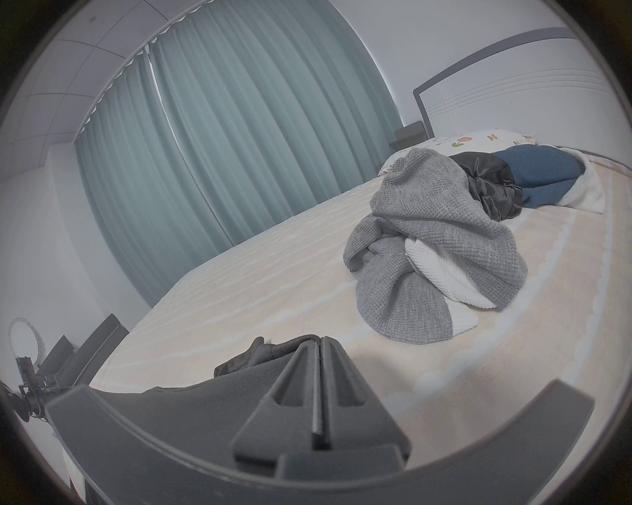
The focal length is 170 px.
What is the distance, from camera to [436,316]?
0.119 m

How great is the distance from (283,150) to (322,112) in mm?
422

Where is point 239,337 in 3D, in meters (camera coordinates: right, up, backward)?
(-0.114, -0.126, -0.225)

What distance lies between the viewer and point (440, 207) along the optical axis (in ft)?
0.418

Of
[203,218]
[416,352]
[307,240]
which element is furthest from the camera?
[203,218]

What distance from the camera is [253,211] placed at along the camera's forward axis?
130.5 cm

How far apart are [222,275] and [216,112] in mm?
1330

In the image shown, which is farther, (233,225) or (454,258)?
(233,225)

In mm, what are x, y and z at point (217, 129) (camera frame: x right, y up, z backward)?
(-776, 978, -1043)

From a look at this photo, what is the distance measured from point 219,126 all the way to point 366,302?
62.60 inches

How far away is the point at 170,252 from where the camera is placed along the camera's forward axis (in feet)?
4.666

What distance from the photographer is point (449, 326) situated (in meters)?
0.107

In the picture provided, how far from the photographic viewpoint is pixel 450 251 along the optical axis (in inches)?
5.25

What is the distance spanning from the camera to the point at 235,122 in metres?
1.040

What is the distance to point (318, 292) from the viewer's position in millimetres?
242

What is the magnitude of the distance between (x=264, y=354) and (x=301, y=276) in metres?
0.176

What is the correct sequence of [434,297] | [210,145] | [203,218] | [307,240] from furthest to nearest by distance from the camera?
[203,218] → [210,145] → [307,240] → [434,297]

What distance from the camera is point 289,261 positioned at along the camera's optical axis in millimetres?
405

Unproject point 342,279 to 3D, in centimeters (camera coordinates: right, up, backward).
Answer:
(3.9, -3.8, -24.3)

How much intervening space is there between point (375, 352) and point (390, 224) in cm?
15.0

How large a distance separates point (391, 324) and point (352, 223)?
1.066 feet

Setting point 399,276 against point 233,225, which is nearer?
point 399,276

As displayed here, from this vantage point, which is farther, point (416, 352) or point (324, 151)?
point (324, 151)
